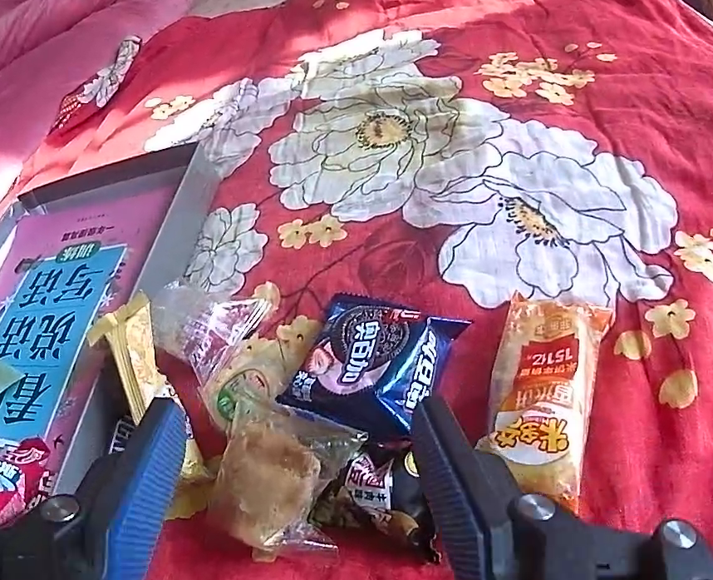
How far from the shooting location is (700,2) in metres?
1.015

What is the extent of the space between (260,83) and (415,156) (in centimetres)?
23.4

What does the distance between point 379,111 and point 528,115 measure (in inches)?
4.63

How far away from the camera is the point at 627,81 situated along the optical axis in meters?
0.309

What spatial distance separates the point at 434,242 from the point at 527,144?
89 mm

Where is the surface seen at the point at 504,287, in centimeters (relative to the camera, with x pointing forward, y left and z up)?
(23.4, -7.0, 0.1)

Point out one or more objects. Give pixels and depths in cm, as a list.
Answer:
- dark blue Oreo pack (375, 360): 20.0 cm
- orange pack (545, 394): 17.2 cm

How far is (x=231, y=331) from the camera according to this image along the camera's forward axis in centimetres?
24.7

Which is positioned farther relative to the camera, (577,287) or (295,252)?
(295,252)

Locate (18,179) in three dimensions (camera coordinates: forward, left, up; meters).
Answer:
(0.500, 0.398, 0.131)

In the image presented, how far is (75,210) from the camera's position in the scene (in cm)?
40.6

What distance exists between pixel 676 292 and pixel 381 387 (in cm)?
14.4

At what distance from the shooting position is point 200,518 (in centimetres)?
20.7

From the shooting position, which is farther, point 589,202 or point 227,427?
point 589,202

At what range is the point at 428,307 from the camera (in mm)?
236

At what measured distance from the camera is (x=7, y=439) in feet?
0.846

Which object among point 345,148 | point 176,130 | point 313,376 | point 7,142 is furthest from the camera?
point 7,142

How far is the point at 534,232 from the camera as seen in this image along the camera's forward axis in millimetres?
243
